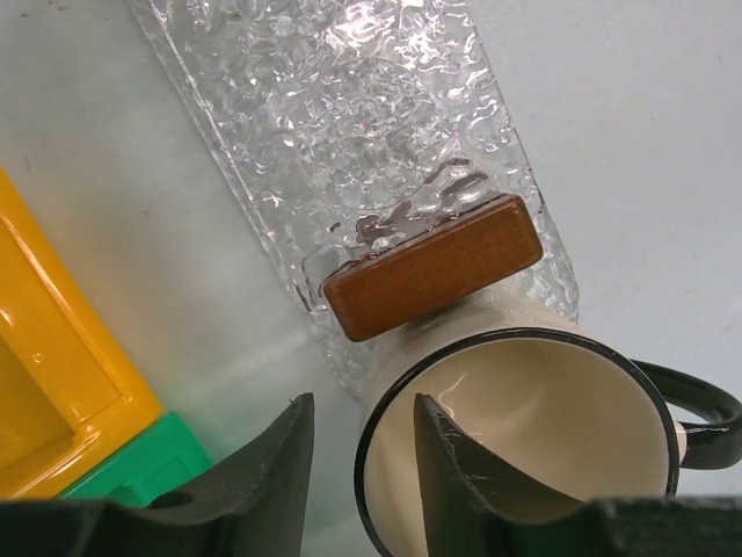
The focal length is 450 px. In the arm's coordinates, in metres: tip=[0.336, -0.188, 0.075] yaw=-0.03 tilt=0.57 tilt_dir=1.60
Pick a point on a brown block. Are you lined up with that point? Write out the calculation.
Brown block: pixel (392, 289)
Going straight down, the gripper lands at: (377, 275)
Error right in the image ≈ 0.007 m
Error up in the image ≈ 0.021 m, ignoring height (the point only appears below the landing spot because of the viewpoint)
Image right, in the arm's axes = (cos(yaw), sin(yaw)) = (cos(-0.03), sin(-0.03)) = (1.000, -0.030)
Image up, in the arm's axes = (-sin(yaw), cos(yaw)) = (0.030, 1.000)
Move = error right × image right + error up × image up = 0.007 × (1.000, -0.030) + 0.021 × (0.030, 1.000) = (0.008, 0.021) m
New position = tip + move = (0.336, -0.188) + (0.008, 0.021) = (0.344, -0.167) m
Length of the move = √(0.008² + 0.021²) = 0.022 m
Lined up (within 0.02 m)? 0.022 ≥ 0.02, so no
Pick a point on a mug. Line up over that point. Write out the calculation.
Mug: pixel (562, 406)
Going straight down, the gripper lands at: (377, 275)
Error right in the image ≈ 0.066 m
Error up in the image ≈ -0.026 m
Image right, in the arm's axes = (cos(yaw), sin(yaw)) = (cos(-0.03), sin(-0.03)) = (1.000, -0.030)
Image up, in the arm's axes = (-sin(yaw), cos(yaw)) = (0.030, 1.000)
Move = error right × image right + error up × image up = 0.066 × (1.000, -0.030) + (-0.026) × (0.030, 1.000) = (0.065, -0.028) m
New position = tip + move = (0.336, -0.188) + (0.065, -0.028) = (0.401, -0.216) m
Length of the move = √(0.065² + (-0.028)²) = 0.071 m
Lined up to begin with (within 0.02 m)? 0.071 ≥ 0.02, so no
